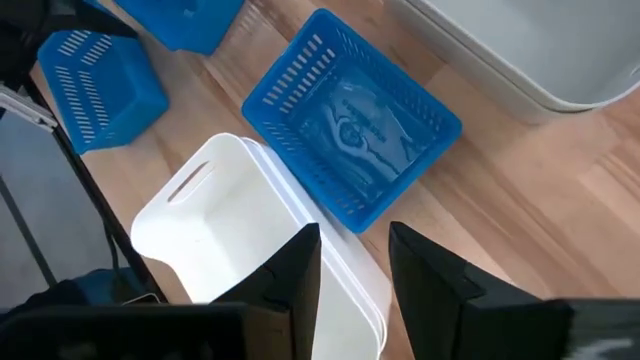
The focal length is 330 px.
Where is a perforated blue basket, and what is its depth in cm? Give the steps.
Position in the image: (110, 96)
Endpoints: (56, 102), (150, 64)
Size in the image = sqrt((150 - 56)^2 + (102 - 64)^2) = 101 px
Actual size: about 12.2 cm
Distance from the camera = focal length * actual size / size in the image = 330 * 12.2 / 101 = 39.9 cm
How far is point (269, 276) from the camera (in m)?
0.068
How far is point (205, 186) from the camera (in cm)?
29.0
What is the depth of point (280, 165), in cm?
26.3
